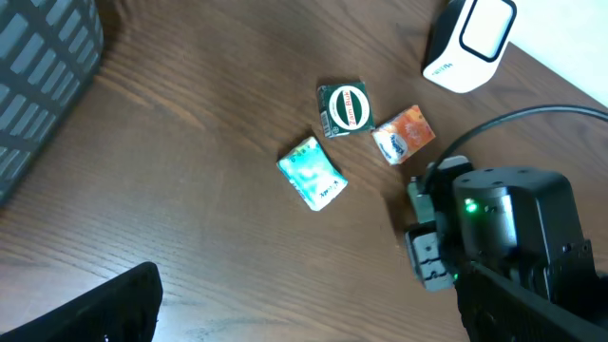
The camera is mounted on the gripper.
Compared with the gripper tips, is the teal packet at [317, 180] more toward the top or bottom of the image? Top.
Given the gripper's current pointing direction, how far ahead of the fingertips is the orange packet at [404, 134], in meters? 0.323 meters.
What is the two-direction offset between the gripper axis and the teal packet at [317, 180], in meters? Right by 0.013 meters; down by 0.097 meters.
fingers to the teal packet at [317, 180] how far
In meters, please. 0.269 meters.
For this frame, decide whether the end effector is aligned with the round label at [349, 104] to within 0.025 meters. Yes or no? No.
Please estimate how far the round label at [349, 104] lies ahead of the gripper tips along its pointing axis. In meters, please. 0.320 meters.
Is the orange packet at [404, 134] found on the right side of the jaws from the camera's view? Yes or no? Yes.
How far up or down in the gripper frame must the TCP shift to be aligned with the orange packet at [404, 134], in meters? Down by 0.065 meters.
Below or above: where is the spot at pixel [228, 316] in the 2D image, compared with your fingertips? Below.
